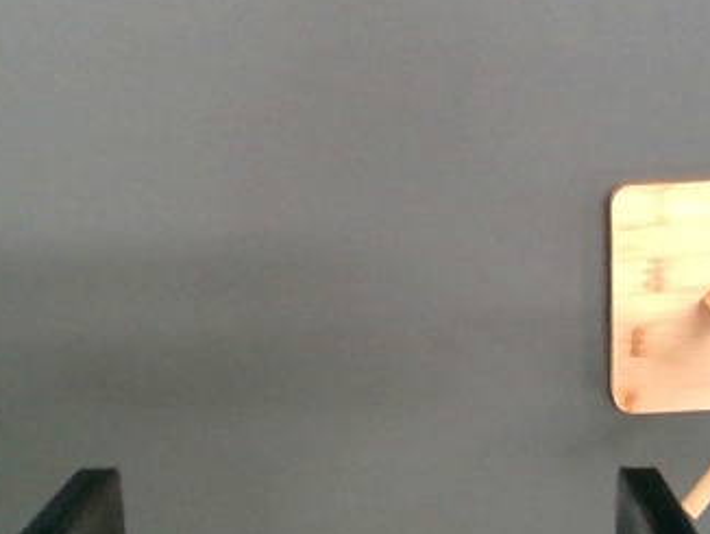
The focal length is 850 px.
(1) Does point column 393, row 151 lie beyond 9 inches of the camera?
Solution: Yes
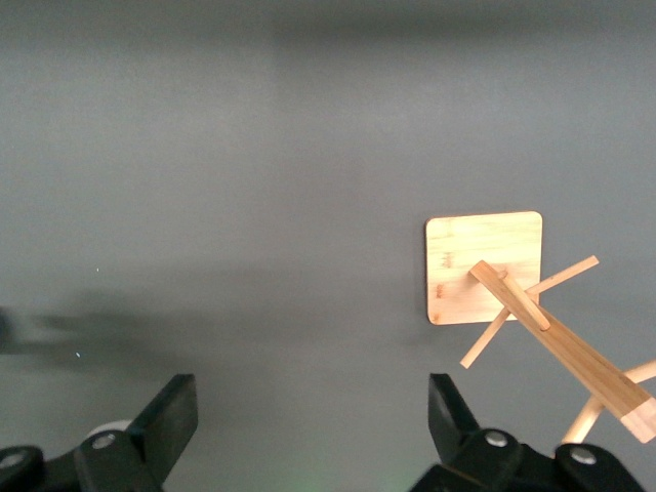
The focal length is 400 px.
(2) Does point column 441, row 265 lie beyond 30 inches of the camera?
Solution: No
